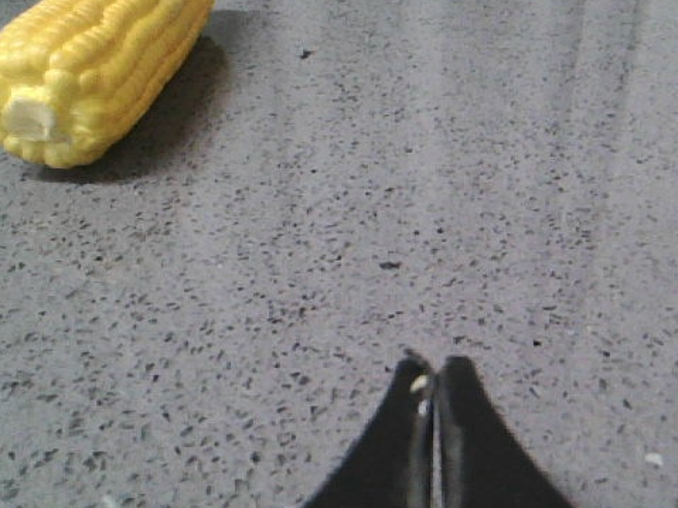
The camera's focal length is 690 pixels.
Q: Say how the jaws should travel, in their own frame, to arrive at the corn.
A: You'd move 107 mm left, 42 mm up and 132 mm forward.
